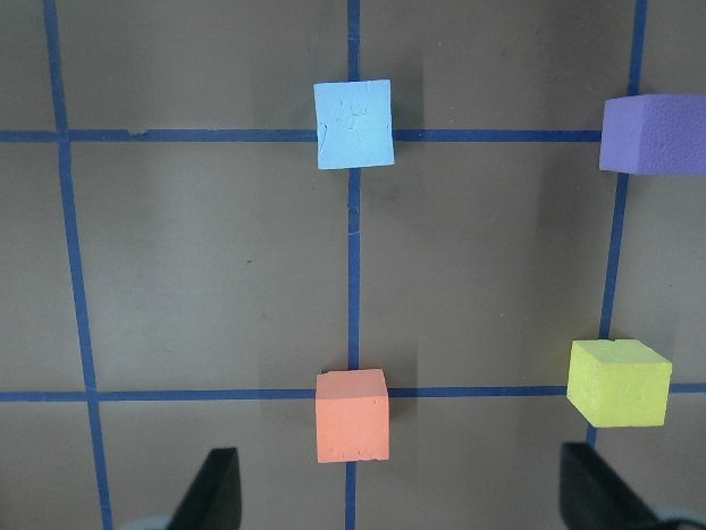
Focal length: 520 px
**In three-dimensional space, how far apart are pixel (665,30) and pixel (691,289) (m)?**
The distance is about 0.232 m.

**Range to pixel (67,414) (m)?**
Maybe 0.498 m.

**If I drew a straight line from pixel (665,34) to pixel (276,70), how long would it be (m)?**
Somewhere around 0.325 m.

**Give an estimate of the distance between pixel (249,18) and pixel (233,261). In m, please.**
The distance is about 0.202 m.

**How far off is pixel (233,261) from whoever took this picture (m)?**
Roughly 0.468 m.

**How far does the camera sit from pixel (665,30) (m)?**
0.429 m.

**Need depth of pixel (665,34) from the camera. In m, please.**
The camera is 0.430 m from pixel (665,34).

